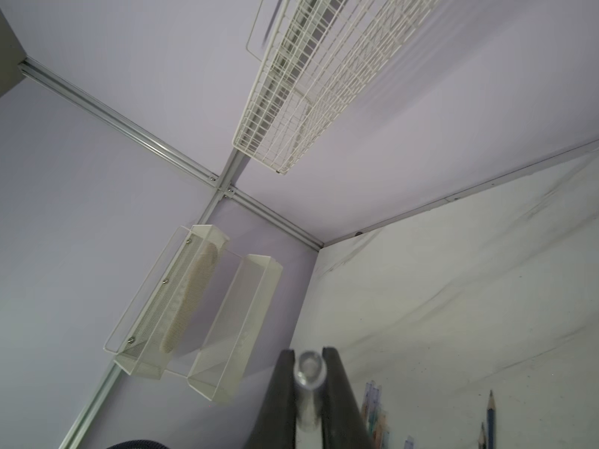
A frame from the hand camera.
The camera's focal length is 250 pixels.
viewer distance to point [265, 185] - 30.0 inches.
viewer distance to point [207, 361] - 26.2 inches.
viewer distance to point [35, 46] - 24.7 inches.
